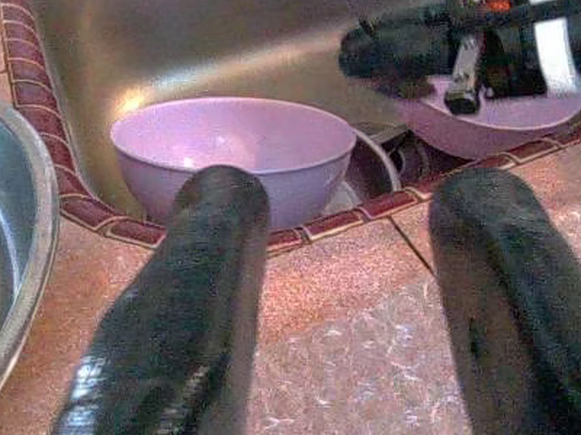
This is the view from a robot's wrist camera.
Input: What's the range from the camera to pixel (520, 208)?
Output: Maybe 8.3 cm.
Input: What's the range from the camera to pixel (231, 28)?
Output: Maybe 46.5 cm.
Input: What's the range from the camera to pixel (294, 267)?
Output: Maybe 17.5 cm.
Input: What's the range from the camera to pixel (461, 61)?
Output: Maybe 22.9 cm.
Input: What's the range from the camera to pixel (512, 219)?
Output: Maybe 8.0 cm.
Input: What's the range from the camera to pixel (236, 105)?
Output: Maybe 39.4 cm.
